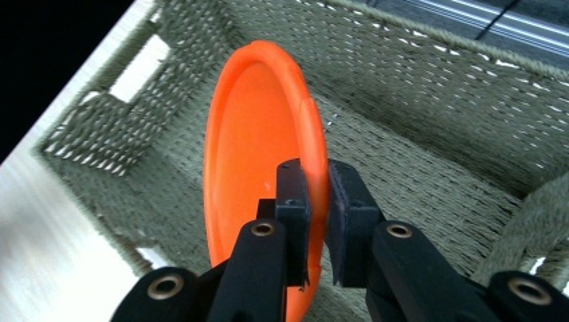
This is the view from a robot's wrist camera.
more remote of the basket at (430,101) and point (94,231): point (94,231)
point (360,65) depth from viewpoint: 282mm
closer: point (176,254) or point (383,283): point (383,283)
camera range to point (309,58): 336mm
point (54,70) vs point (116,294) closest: point (116,294)
